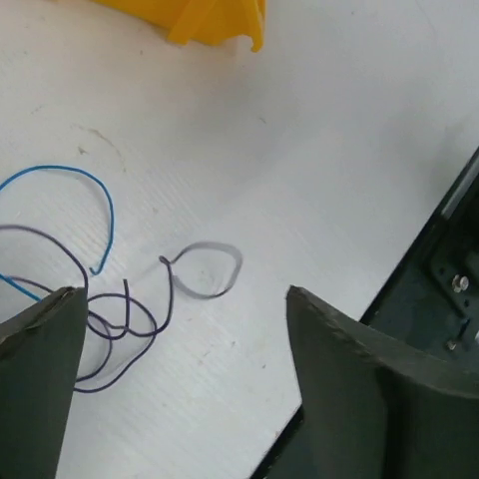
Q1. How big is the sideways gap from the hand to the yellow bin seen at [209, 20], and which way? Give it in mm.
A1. Right by 17 millimeters.

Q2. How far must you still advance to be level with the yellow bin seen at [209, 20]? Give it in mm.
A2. Around 219 millimeters.

